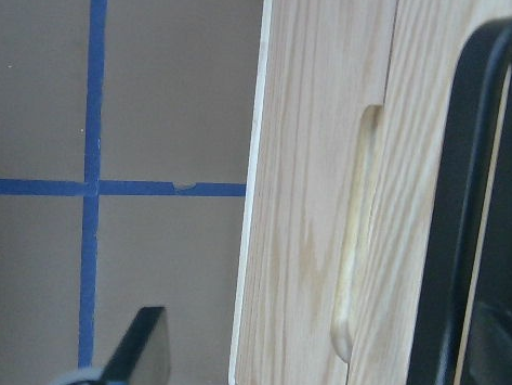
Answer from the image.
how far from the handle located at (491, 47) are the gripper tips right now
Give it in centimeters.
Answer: 9.2 cm
